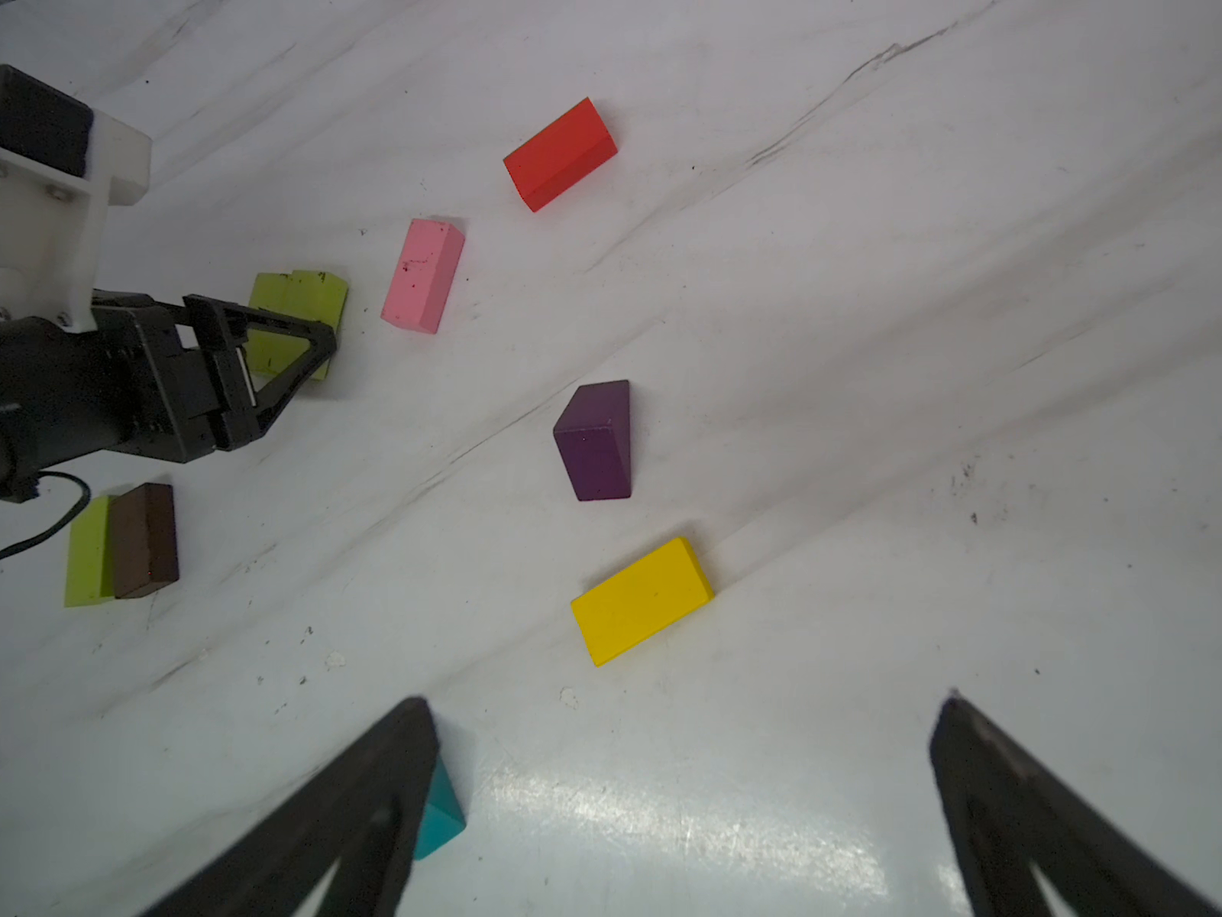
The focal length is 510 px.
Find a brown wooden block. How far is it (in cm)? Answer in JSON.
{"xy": [140, 513], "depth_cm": 31.4}
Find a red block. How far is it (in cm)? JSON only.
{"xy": [573, 144], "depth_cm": 28.9}
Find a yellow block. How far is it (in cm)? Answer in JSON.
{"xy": [660, 587], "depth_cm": 23.1}
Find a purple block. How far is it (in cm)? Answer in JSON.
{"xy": [593, 428], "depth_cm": 23.7}
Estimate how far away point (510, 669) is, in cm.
25.5
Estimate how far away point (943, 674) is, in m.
0.211
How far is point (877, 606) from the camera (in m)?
0.222
